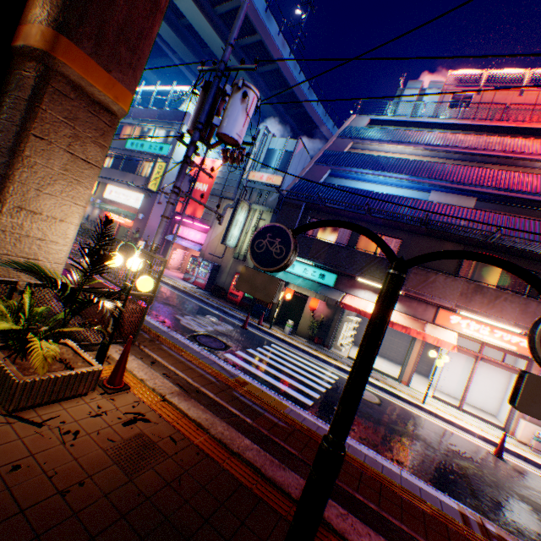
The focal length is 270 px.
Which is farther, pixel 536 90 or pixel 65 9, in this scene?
pixel 536 90

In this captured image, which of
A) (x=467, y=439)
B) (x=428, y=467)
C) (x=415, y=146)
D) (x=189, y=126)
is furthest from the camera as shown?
(x=415, y=146)

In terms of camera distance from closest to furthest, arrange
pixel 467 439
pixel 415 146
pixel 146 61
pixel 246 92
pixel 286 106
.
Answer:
pixel 146 61
pixel 246 92
pixel 467 439
pixel 415 146
pixel 286 106

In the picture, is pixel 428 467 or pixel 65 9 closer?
pixel 65 9

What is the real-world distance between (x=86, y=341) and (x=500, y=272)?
15884 mm

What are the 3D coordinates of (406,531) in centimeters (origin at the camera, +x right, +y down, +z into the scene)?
(198, 381, 395)

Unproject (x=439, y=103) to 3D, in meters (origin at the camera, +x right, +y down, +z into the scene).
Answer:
(11.86, -11.68, 18.92)

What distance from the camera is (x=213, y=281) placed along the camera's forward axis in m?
20.2

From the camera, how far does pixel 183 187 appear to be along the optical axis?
18203 mm

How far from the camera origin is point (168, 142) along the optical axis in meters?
23.4

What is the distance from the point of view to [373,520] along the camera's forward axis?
146 inches

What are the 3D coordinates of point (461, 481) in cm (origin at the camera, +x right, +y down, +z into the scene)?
(450, 498, 639)

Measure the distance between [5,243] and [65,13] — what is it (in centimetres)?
361

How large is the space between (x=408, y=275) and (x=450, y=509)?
9101mm

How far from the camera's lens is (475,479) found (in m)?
6.73

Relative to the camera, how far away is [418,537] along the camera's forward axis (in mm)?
3910

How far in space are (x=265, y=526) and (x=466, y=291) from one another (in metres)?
11.9

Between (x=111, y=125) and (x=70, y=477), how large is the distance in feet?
17.9

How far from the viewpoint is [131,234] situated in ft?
73.8

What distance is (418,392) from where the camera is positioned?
12.4 m

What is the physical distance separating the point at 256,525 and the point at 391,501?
2.80 metres

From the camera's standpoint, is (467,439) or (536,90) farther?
(536,90)

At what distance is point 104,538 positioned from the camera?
2.35 metres
